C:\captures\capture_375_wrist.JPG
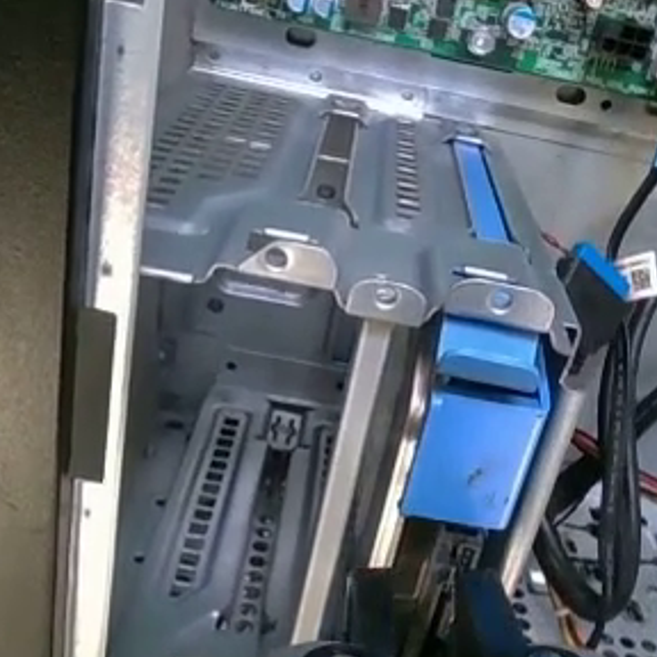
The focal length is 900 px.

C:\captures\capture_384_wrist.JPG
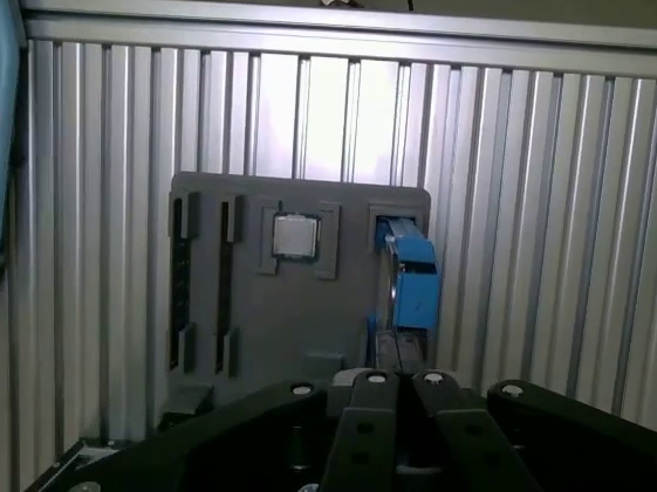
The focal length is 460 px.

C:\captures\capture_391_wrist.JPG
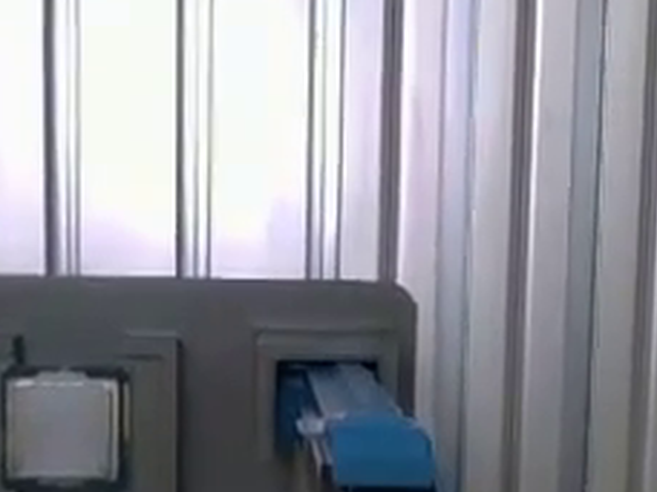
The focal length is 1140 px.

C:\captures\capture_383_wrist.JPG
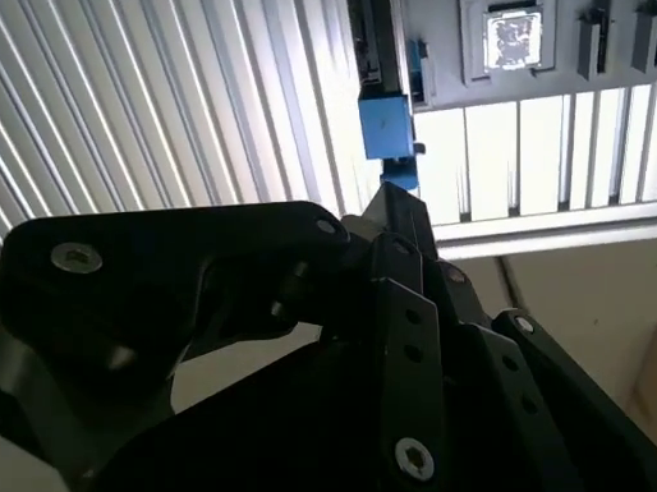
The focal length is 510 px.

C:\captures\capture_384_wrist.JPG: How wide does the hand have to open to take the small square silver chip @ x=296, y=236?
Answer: roughly 33mm
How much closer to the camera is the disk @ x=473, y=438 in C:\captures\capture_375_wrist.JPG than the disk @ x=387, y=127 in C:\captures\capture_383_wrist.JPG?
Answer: 50mm
